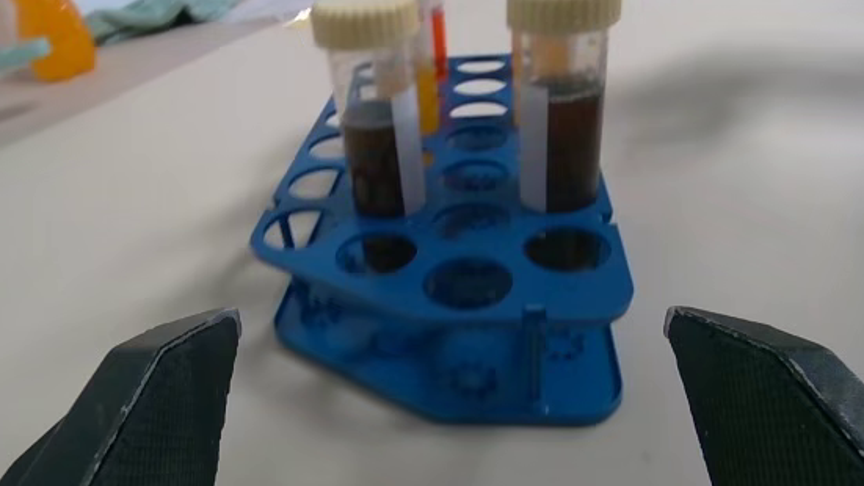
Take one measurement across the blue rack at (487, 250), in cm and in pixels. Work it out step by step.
True span ~ 13.2 cm
Endpoints: (278, 313), (610, 214)
Span in the image = sqrt((610 - 278)**2 + (313 - 214)**2) = 346 px
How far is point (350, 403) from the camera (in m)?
0.211
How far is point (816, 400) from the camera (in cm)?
6.7
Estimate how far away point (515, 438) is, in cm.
19.1
